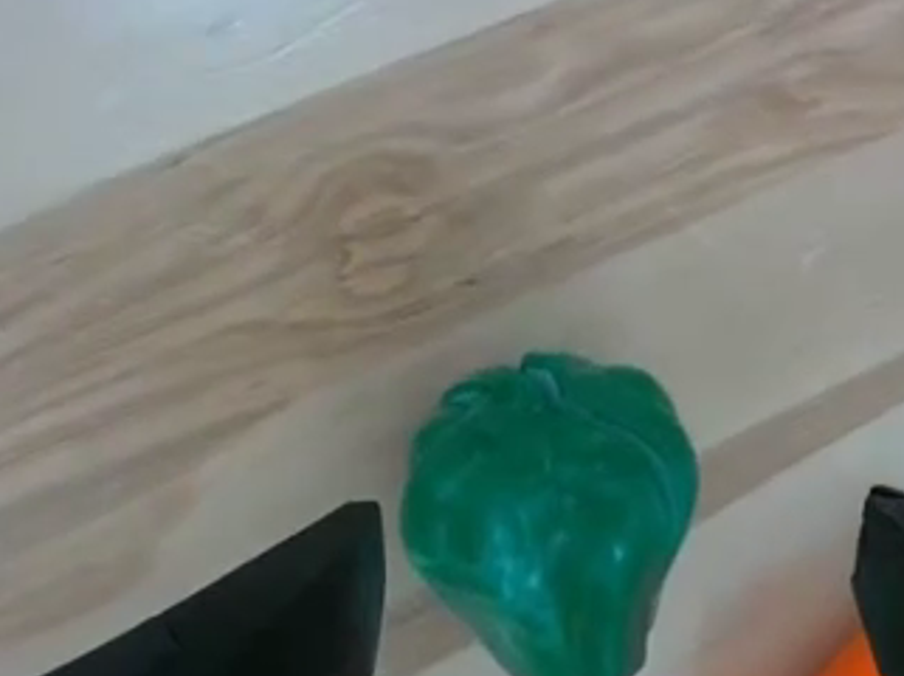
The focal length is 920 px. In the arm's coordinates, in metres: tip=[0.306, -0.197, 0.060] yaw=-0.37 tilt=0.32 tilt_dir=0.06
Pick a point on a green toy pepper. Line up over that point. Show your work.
Green toy pepper: at (550, 499)
Where the gripper would land: (544, 470)
Gap right in the picture ≈ 0.001 m
Gap up in the picture ≈ -0.004 m
Picture right, in the arm's axes = (cos(yaw), sin(yaw)) = (cos(-0.37), sin(-0.37)) = (0.932, -0.362)
Picture up, in the arm's axes = (-sin(yaw), cos(yaw)) = (0.362, 0.932)
Move = gap right × picture right + gap up × picture up = 0.001 × (0.932, -0.362) + (-0.004) × (0.362, 0.932) = (-0.001, -0.004) m
Target = tip + move = (0.306, -0.197) + (-0.001, -0.004) = (0.305, -0.201) m
Length of the move = √((-0.001)² + (-0.004)²) = 0.004 m
Already lined up (within 0.02 m)? 0.004 < 0.02, so yes
